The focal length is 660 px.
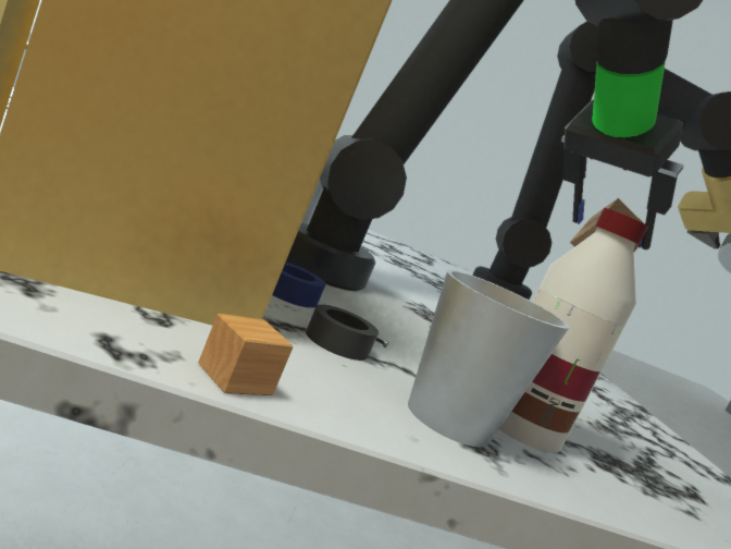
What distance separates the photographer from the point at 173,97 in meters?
0.347

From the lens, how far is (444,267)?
1.114m

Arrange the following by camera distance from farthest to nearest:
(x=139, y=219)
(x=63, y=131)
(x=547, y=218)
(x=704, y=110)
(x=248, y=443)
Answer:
1. (x=547, y=218)
2. (x=704, y=110)
3. (x=139, y=219)
4. (x=63, y=131)
5. (x=248, y=443)

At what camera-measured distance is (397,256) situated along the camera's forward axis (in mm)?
1006

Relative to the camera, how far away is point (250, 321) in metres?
0.337

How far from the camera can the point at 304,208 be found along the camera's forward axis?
0.393 meters

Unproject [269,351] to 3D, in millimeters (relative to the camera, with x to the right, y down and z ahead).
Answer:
(-47, 37, 322)

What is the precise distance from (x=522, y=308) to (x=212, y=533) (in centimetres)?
100.4

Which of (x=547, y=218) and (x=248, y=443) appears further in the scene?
(x=547, y=218)

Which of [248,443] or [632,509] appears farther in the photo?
[632,509]

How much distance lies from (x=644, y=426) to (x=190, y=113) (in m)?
0.491

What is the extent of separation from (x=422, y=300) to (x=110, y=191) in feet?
1.490

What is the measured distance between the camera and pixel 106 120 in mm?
339

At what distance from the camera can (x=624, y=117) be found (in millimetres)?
580

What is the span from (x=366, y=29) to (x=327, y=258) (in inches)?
10.86

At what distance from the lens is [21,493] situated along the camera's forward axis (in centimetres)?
112.3

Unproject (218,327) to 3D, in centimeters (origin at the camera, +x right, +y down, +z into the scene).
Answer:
(-7.3, 2.6, 32.8)

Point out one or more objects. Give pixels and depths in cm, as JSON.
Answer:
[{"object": "cup", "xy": [480, 357], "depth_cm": 36.4}, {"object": "cube", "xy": [245, 355], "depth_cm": 31.3}, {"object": "bottle", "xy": [595, 322], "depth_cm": 40.9}]
